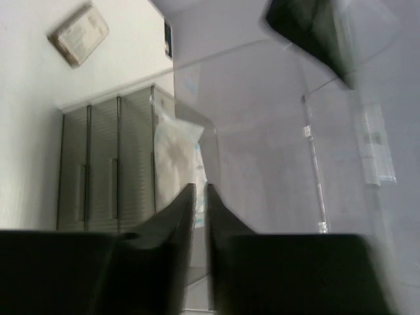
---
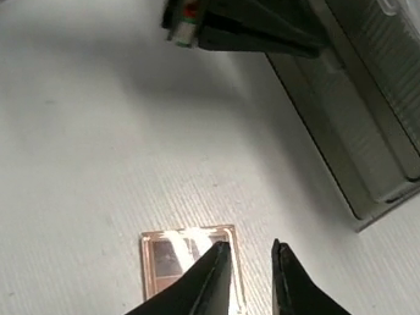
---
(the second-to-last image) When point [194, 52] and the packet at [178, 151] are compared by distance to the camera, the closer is the packet at [178, 151].
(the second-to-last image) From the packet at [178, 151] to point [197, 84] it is 425 mm.
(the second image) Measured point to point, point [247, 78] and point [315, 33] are 119 mm apart.
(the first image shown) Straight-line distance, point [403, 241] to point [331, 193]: 134 mm.
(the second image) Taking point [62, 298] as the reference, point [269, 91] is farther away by 89 mm.
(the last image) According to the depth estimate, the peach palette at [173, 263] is 341 mm from the camera.
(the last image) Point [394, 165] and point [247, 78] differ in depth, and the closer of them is point [394, 165].
